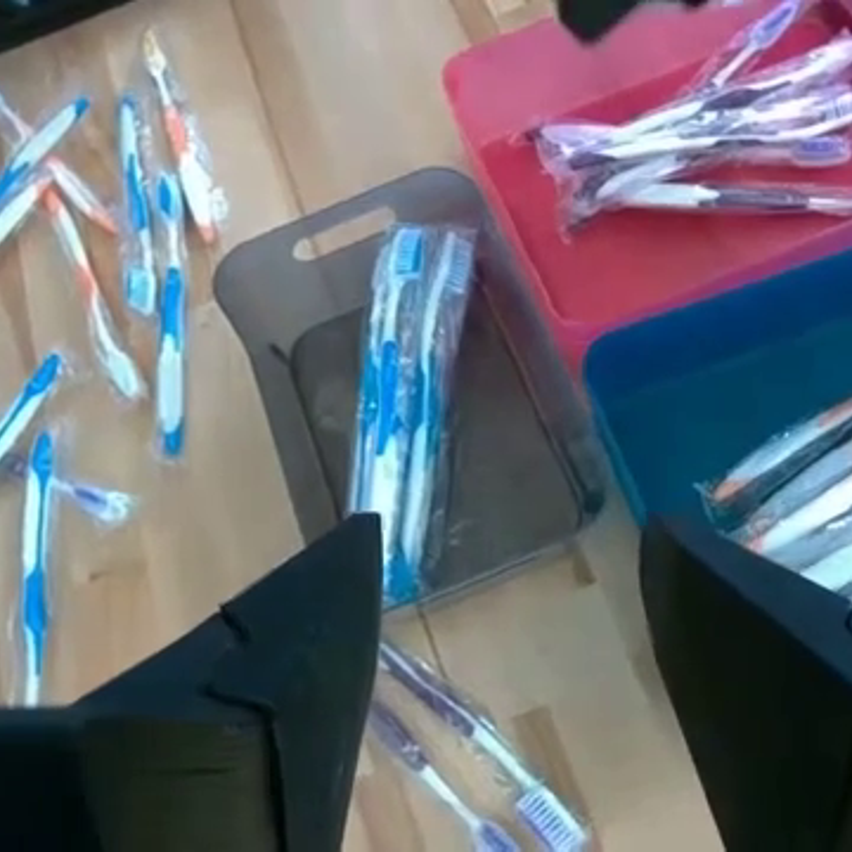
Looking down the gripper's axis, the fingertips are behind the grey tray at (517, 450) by 10.9 in.
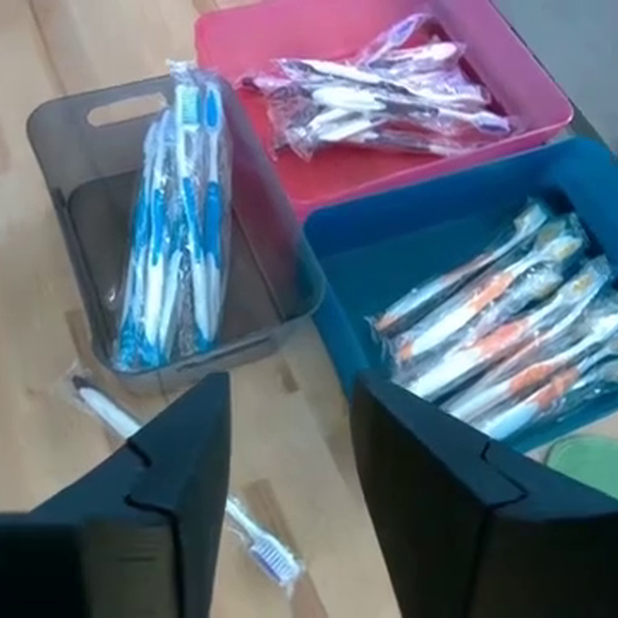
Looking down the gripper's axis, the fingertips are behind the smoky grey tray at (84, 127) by 12.0 in.
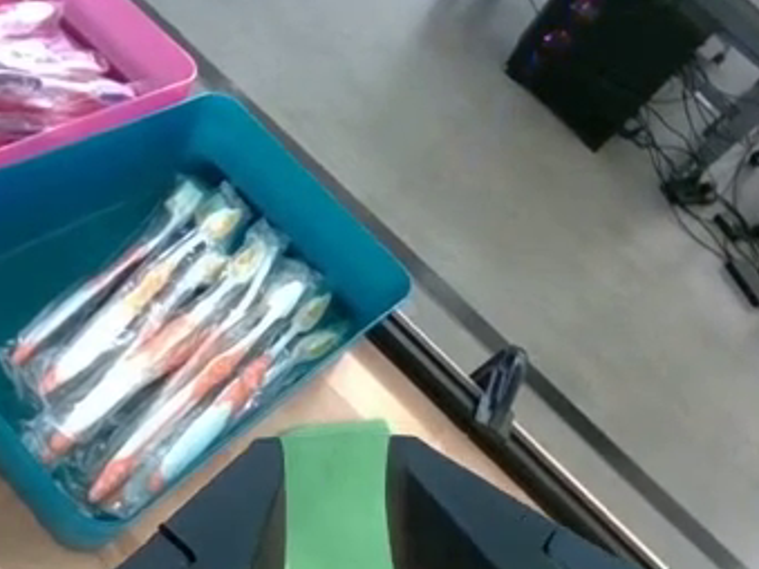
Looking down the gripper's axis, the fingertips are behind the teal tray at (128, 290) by 11.9 in.
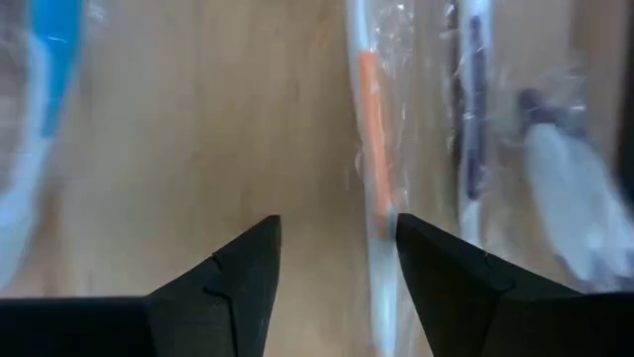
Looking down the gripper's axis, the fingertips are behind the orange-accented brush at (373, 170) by 0.3 in.
